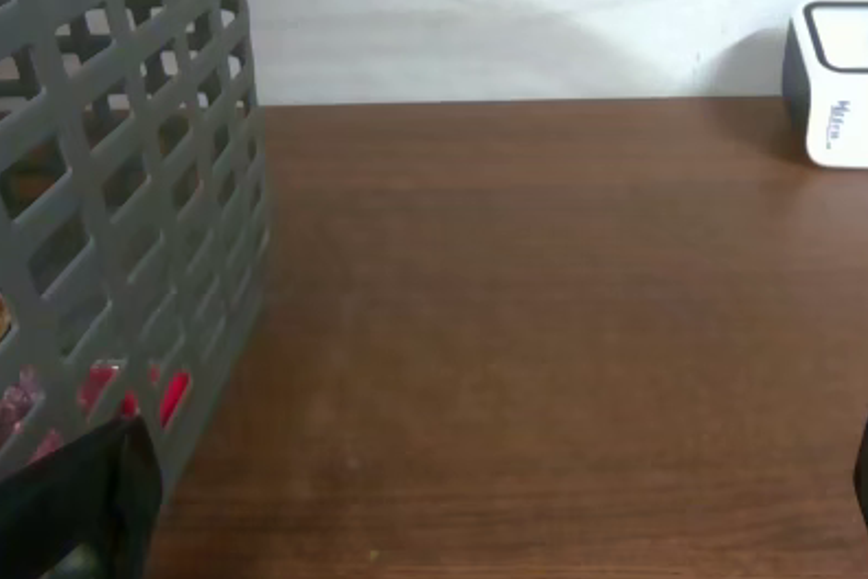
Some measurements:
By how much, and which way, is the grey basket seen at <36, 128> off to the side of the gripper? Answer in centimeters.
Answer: 11cm to the left or so.
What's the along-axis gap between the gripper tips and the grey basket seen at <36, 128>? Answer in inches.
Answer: Looks like 3in.
